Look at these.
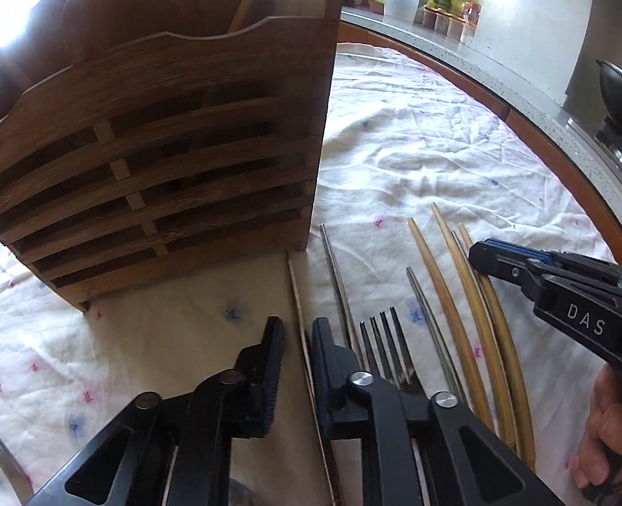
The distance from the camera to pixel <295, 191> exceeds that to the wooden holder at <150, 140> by 4.7 centimetres.
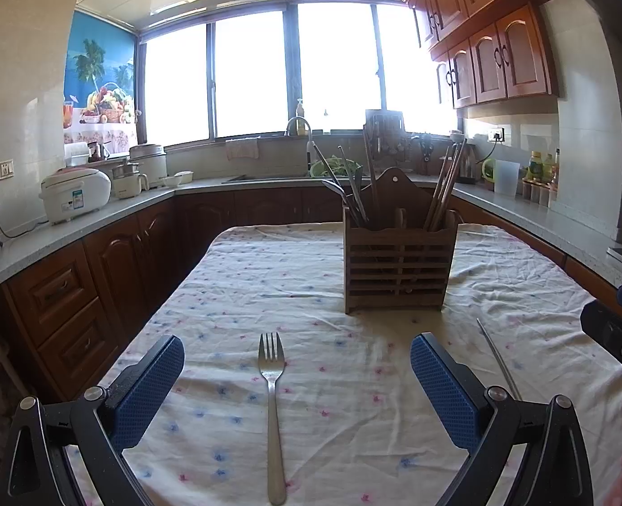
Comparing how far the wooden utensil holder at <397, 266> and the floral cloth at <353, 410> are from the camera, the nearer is the floral cloth.
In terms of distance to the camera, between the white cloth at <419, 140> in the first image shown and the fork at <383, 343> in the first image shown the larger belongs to the white cloth.
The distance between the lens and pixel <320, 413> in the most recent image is 21.2 centimetres.
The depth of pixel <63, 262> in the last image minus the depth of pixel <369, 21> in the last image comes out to -95.5 centimetres.
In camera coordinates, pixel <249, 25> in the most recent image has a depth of 162.5 centimetres.
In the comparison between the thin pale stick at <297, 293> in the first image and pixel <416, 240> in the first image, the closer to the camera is the thin pale stick at <297, 293> in the first image.
